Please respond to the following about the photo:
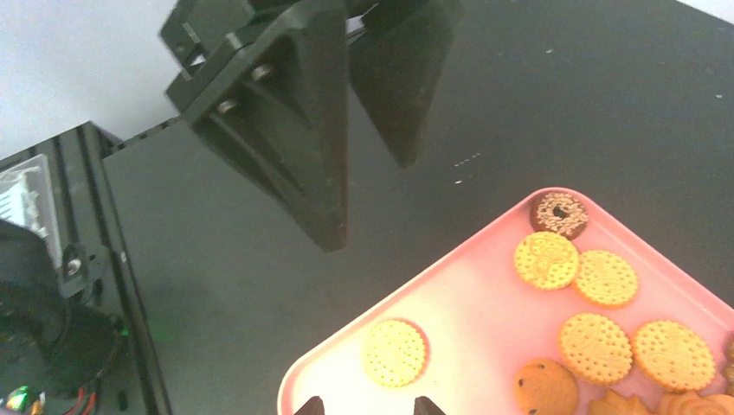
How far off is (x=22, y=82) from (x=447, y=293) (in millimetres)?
510

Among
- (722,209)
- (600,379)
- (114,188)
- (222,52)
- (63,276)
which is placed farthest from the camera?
(114,188)

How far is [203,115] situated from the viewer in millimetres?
115

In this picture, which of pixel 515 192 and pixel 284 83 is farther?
pixel 515 192

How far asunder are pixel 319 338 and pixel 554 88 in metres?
0.365

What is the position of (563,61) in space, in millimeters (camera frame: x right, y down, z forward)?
(238, -174, 439)

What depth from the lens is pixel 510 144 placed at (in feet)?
1.253

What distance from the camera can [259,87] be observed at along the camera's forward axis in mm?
111

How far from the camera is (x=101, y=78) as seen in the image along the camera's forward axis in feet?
1.489

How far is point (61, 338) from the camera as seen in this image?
244 mm

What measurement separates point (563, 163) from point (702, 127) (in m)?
0.144

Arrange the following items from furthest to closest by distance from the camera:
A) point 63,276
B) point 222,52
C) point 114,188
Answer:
point 114,188
point 63,276
point 222,52

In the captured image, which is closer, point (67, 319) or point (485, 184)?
point (67, 319)

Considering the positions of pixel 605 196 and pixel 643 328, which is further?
pixel 605 196

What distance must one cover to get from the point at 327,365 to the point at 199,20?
25.0 cm

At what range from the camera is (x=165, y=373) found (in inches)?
11.80

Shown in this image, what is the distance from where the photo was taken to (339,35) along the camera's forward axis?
0.101 m

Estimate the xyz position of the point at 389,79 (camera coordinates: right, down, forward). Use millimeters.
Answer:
(13, -61, 179)

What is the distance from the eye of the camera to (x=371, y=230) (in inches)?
13.69

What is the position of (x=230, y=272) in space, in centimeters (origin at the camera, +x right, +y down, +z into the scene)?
(-12.0, 5.9, 34.1)

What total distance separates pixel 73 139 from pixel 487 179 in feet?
1.633

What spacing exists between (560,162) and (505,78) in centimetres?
13.2

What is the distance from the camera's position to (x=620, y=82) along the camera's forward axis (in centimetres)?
41.1
